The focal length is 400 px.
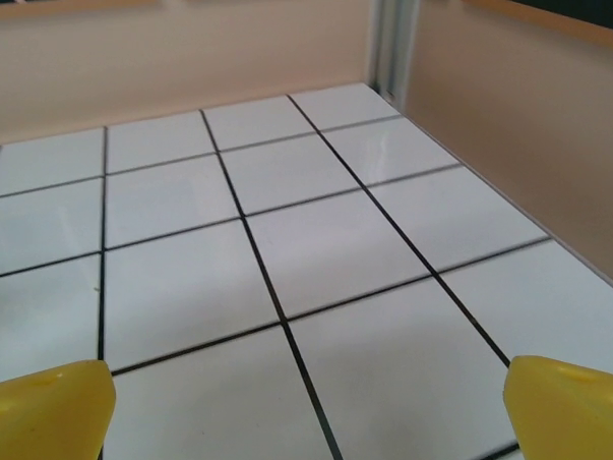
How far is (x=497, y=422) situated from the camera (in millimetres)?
184

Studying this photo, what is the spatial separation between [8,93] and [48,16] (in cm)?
8.7

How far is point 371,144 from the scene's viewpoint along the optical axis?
377 mm

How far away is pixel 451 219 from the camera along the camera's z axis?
0.29m

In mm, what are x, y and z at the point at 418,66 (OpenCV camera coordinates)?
(133, -194, 479)

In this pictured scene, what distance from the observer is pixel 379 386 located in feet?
0.65

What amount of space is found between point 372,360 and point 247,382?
0.214ft

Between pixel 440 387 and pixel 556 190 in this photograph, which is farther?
pixel 556 190

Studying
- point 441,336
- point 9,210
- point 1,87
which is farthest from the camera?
point 1,87

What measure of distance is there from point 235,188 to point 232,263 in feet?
0.28

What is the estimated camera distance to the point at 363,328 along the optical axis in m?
0.22

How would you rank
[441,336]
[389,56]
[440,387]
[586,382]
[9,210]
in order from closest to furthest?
1. [586,382]
2. [440,387]
3. [441,336]
4. [9,210]
5. [389,56]

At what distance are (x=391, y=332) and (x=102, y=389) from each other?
164 mm

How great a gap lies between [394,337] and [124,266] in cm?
17.8

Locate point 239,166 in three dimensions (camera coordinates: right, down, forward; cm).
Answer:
(-5.9, -5.6, 35.1)

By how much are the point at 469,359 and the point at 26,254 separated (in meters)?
0.29

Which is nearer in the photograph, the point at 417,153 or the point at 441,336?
the point at 441,336

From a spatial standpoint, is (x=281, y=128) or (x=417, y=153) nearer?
(x=417, y=153)

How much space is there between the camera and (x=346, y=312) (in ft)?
0.76

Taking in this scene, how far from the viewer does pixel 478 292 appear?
242 mm

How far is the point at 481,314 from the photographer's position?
23.0cm

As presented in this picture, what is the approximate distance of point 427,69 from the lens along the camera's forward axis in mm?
463

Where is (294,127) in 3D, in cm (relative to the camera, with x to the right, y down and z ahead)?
(-1.2, -10.2, 40.2)
